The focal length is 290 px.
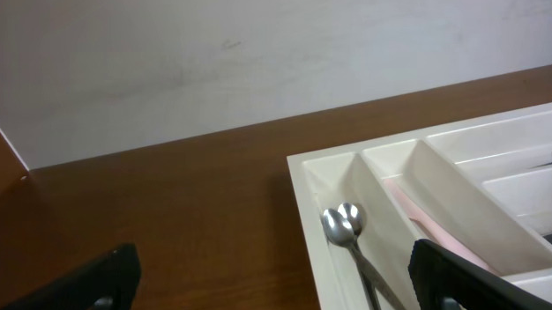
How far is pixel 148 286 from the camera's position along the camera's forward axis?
30.6 centimetres

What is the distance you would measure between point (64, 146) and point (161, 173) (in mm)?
278

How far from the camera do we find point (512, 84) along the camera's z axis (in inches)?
21.95

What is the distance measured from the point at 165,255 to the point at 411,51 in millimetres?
575

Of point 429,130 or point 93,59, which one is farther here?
point 93,59

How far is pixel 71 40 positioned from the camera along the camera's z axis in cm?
53.0

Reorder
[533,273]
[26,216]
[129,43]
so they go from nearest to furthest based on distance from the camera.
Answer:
[533,273] → [26,216] → [129,43]

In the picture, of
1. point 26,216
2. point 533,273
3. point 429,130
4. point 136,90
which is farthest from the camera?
point 136,90

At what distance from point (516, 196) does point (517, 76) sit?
17.30 inches

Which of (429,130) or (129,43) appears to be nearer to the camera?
(429,130)

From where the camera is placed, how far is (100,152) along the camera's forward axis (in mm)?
629

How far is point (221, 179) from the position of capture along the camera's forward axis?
1.517 ft

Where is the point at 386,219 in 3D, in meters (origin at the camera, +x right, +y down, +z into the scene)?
(0.112, 0.066, 0.288)

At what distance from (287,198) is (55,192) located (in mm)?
446

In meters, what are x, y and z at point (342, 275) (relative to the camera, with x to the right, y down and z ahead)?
(0.064, 0.115, 0.273)

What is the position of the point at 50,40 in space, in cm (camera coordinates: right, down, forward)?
(-41.9, -21.2, 52.8)

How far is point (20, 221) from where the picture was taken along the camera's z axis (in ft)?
1.521

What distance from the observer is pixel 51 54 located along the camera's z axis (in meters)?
0.538

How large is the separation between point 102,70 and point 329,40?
44.7cm

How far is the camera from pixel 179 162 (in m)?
0.538

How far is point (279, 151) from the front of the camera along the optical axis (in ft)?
1.640

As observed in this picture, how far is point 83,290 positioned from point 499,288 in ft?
0.315
